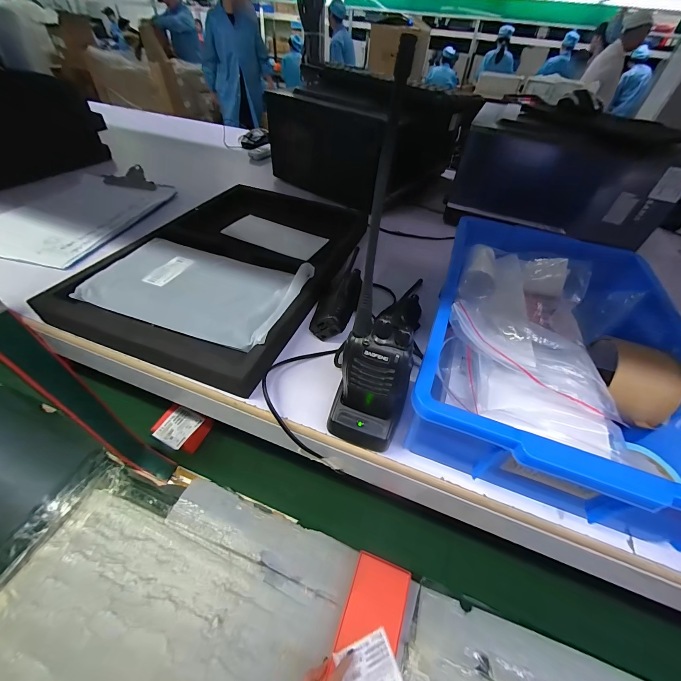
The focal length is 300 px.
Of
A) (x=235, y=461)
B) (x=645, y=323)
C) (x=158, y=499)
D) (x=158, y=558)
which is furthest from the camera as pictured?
(x=235, y=461)

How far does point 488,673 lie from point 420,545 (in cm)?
26.7

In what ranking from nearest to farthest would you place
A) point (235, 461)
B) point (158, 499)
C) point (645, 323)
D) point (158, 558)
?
point (645, 323) < point (158, 558) < point (158, 499) < point (235, 461)

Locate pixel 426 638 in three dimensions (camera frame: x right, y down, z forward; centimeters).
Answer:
(14.3, 50.0, 50.0)

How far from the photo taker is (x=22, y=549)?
0.56 m

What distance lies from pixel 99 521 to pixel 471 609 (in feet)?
2.35

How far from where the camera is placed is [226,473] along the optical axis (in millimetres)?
758

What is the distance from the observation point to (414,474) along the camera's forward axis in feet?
0.94

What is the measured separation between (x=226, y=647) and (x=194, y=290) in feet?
1.85

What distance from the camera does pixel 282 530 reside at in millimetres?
591

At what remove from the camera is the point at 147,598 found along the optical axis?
1.701 ft

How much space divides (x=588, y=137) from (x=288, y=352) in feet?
2.33

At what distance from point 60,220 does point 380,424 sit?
879 millimetres

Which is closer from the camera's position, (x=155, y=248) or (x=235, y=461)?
(x=155, y=248)

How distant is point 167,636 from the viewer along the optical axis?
1.596ft

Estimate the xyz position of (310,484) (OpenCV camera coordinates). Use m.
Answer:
(-0.083, 0.398, 0.833)

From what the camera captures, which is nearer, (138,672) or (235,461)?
(138,672)

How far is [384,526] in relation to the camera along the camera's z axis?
2.599 ft

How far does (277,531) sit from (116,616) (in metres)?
0.27

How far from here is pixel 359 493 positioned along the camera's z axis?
2.712 ft

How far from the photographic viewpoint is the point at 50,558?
0.55 metres

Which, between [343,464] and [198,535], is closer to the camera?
[343,464]

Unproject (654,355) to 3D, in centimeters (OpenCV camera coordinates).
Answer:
(28.8, 1.4, 27.2)
